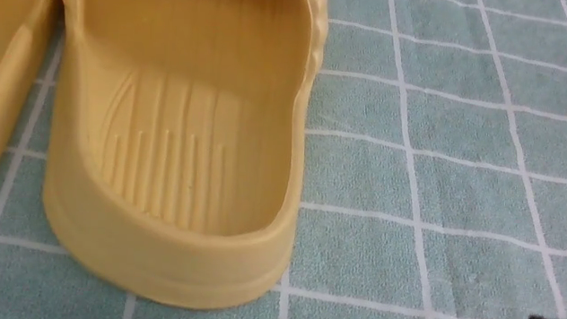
Pixel 56,271 appears at a camera distance of 24.4 cm.
The depth of pixel 100,14 is 31.4 cm.
Between pixel 396,53 and pixel 56,271, the distance is 19.4 cm.
Seen from the camera, pixel 59,47 lies at a depth of 31.6 cm.
